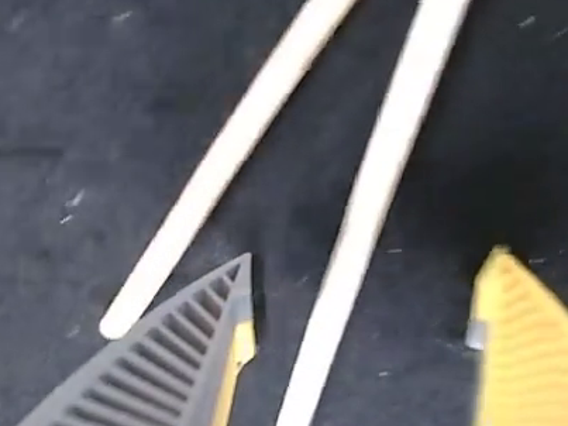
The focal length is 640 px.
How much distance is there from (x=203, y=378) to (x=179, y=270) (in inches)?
1.63

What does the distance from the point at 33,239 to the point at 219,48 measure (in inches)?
2.34

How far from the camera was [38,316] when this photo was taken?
0.147 meters

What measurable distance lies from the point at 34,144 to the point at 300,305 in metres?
0.064

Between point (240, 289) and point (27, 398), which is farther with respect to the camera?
point (27, 398)

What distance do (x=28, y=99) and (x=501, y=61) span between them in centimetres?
9.2

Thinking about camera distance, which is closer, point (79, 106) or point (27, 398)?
point (79, 106)

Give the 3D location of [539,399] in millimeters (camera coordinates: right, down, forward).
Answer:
(34, 25, 88)

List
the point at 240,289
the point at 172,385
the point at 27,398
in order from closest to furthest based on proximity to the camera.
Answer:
the point at 172,385
the point at 240,289
the point at 27,398

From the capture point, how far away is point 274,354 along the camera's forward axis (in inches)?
5.39

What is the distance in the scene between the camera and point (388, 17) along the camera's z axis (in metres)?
0.111

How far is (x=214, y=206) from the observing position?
0.423ft

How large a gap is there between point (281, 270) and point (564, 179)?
0.184ft

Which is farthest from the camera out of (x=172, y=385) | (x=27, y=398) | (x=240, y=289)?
(x=27, y=398)

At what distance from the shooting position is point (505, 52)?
10.9 centimetres

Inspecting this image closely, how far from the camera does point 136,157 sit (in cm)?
12.9

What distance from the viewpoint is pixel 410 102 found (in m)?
0.114

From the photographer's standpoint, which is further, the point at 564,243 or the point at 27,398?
the point at 27,398

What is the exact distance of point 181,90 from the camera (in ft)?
0.403

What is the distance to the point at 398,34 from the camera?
0.365ft

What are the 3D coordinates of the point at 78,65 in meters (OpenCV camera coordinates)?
(-0.040, -0.029, 0.125)

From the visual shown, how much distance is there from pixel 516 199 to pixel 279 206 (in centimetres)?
4.4

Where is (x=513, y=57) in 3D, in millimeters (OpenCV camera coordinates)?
(40, -27, 108)
